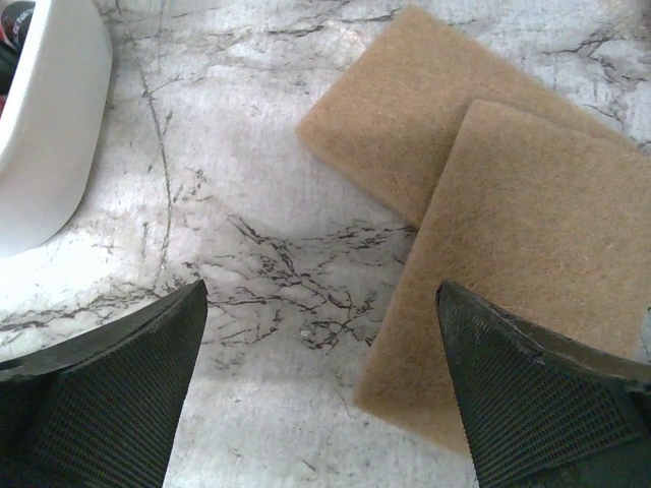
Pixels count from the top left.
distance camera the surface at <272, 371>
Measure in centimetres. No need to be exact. about 17 cm
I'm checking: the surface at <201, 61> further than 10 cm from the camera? yes
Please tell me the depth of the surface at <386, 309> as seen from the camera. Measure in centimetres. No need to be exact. about 18 cm
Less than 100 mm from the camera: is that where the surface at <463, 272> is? no
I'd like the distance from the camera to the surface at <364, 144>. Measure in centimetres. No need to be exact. about 19 cm
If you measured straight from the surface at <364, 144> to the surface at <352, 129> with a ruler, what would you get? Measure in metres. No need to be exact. about 0.01 m
